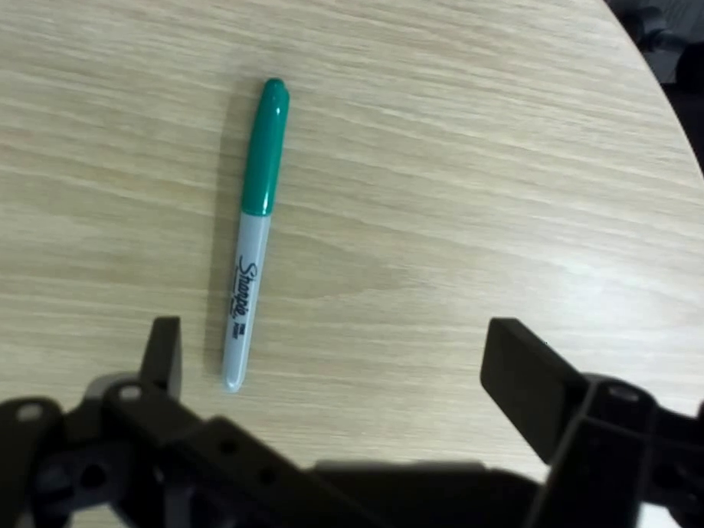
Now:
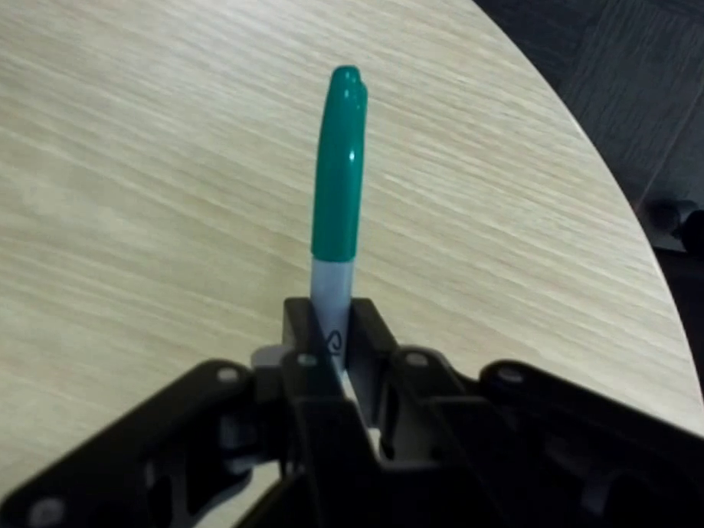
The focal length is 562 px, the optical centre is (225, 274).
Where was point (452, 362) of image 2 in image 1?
[476, 297]
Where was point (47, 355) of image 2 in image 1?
[35, 387]
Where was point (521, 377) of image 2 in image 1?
on the gripper
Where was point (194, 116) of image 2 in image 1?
[140, 83]
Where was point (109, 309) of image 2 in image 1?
[93, 326]
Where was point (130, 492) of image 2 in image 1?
on the gripper
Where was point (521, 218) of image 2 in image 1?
[541, 128]
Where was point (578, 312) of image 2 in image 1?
[607, 217]
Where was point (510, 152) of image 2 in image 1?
[524, 53]
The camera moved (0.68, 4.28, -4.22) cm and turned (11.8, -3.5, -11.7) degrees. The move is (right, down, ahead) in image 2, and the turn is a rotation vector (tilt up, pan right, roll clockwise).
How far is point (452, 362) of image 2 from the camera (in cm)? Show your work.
Match in image 1: (476, 297)
Lens distortion: small
With the camera's turn undone = (476, 297) rotated by (-11.8, 3.5, 11.7) degrees = (507, 476)
Shift in y = 476 - 362 = 114 px
Pixels from centre = 476 - 274 = 202 px
Depth = (focal length * move down - pixels from centre * move ahead) / shift = (562 * 4.28 - 202 * (-4.22)) / 114 = (2405.36 - (-852.44)) / 114 = 3257.8 / 114 = 28.6 cm
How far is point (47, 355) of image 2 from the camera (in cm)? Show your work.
Match in image 1: (35, 387)
Lens distortion: small
With the camera's turn undone = (35, 387) rotated by (-11.8, 3.5, 11.7) degrees = (31, 470)
Shift in y = 470 - 355 = 115 px
Pixels from centre = 470 - 274 = 196 px
Depth = (focal length * move down - pixels from centre * move ahead) / shift = (562 * 4.28 - 196 * (-4.22)) / 115 = (2405.36 - (-827.12)) / 115 = 3232.48 / 115 = 28.1 cm
